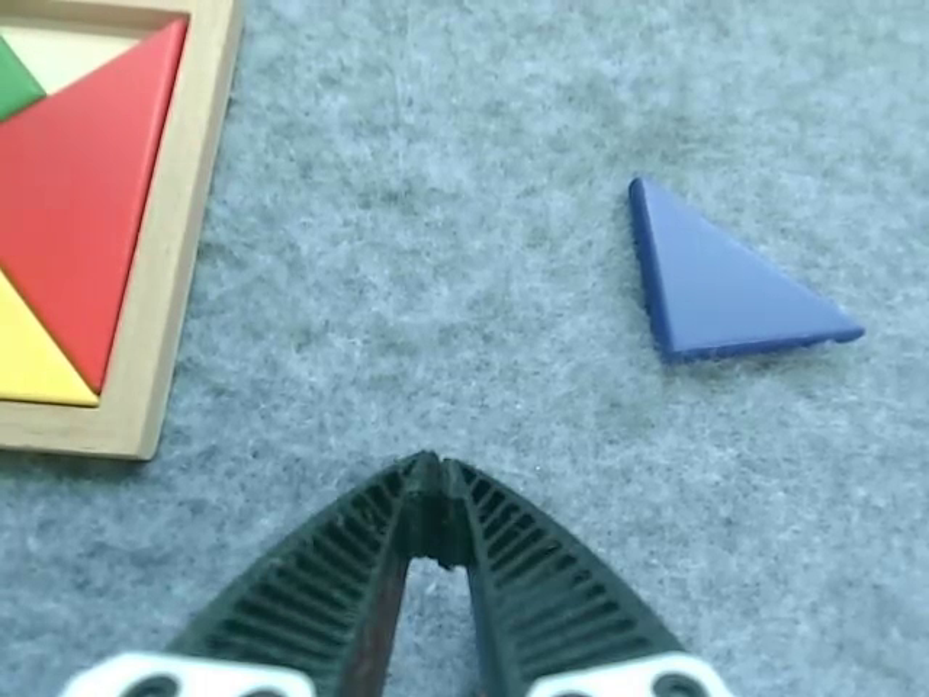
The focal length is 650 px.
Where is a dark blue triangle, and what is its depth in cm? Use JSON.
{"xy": [711, 283], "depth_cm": 15.5}
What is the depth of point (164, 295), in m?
0.145
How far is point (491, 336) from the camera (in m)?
0.156
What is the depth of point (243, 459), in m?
0.145
